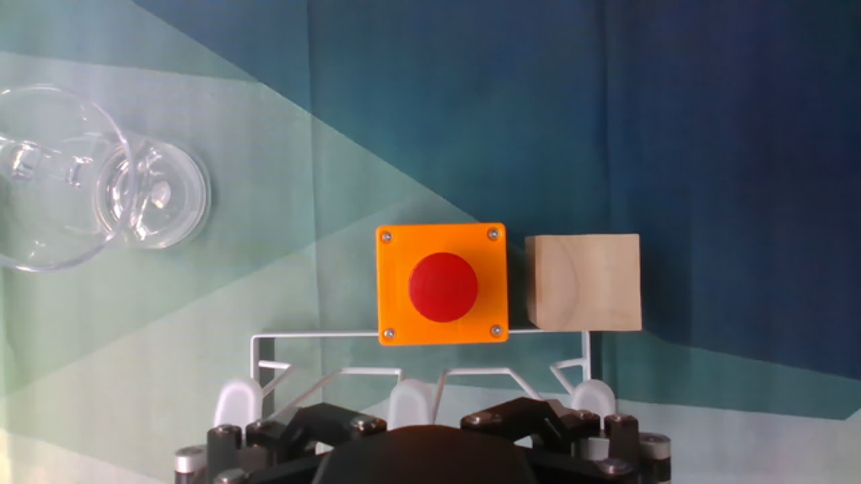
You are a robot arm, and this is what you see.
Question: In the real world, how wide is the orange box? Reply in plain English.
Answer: For the orange box, the width is 76 mm.

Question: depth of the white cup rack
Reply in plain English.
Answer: Seen from the camera, the white cup rack lies at a depth of 424 mm.

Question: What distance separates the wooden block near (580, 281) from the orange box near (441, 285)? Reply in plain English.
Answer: From the wooden block to the orange box it is 91 mm.

